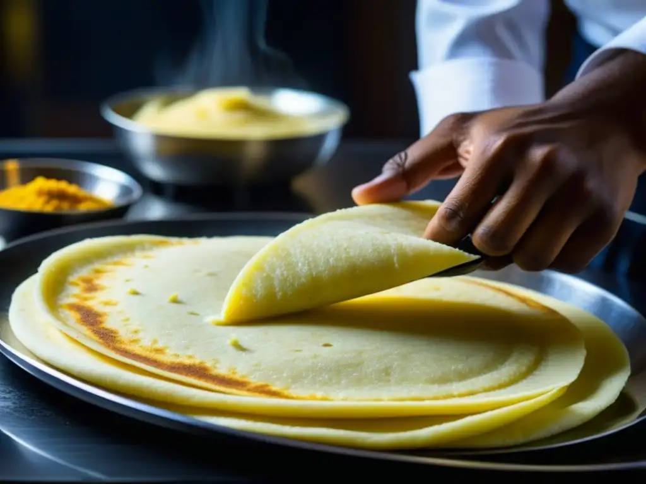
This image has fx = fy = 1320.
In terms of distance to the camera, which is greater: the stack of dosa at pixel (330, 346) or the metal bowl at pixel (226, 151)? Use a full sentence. Of the stack of dosa at pixel (330, 346) and the metal bowl at pixel (226, 151), the more remote from the camera is the metal bowl.
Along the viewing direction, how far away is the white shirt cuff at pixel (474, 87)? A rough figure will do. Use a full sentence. The white shirt cuff at pixel (474, 87) is at a depth of 36 in.
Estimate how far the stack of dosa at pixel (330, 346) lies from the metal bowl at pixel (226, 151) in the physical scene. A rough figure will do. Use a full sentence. The stack of dosa at pixel (330, 346) lies at a distance from the metal bowl at pixel (226, 151) of about 14 in.
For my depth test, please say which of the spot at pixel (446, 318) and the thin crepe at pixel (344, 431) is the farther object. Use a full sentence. Given the spot at pixel (446, 318) and the thin crepe at pixel (344, 431), the farther one from the lens is the spot at pixel (446, 318).
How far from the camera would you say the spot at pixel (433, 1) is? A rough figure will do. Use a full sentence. The spot at pixel (433, 1) sits 37 in from the camera.
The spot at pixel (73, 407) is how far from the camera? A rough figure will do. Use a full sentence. The distance between the lens and the spot at pixel (73, 407) is 23 in.
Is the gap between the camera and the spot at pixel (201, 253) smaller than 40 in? yes
